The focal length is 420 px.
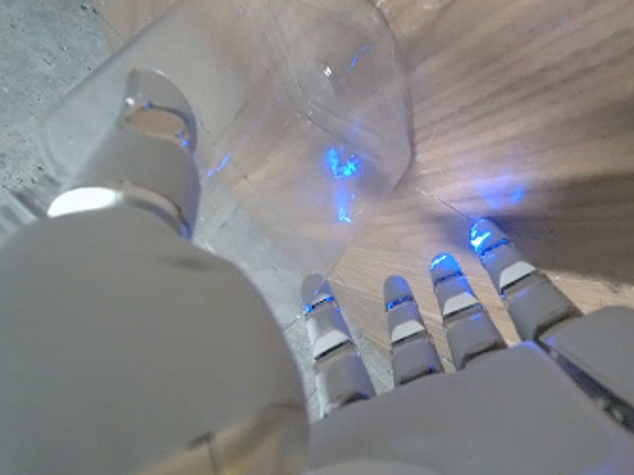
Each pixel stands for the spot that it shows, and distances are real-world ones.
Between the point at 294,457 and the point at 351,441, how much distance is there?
0.01 metres

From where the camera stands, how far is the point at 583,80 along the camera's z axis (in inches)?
3.49

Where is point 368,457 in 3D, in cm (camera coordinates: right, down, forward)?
(0.8, 3.1, 6.3)

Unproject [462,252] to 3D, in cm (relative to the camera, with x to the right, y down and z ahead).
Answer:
(5.9, 0.6, 16.4)

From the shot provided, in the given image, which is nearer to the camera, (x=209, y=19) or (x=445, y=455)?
(x=445, y=455)

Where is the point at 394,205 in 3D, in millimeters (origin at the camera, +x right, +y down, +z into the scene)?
(36, -13, 191)

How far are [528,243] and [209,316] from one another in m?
0.12

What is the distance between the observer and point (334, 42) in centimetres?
13.2

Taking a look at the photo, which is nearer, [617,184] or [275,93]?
[617,184]

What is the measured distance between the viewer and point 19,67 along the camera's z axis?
0.64 m

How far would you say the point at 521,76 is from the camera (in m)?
0.10

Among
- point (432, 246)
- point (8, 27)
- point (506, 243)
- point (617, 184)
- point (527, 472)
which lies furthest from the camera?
point (8, 27)

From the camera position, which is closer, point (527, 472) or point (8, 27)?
point (527, 472)

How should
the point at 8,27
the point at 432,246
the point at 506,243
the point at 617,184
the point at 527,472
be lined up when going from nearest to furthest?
the point at 527,472 < the point at 617,184 < the point at 506,243 < the point at 432,246 < the point at 8,27

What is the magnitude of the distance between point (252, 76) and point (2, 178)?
62.9 cm

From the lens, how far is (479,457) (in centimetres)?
5.6

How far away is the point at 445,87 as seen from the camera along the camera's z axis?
12.5 cm

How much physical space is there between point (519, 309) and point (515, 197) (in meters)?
0.05

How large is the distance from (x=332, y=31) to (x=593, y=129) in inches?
3.04

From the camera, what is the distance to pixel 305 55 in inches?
5.68

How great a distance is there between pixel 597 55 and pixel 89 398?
0.10 m

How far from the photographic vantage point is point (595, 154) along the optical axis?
97 millimetres

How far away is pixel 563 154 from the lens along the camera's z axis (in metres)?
0.10
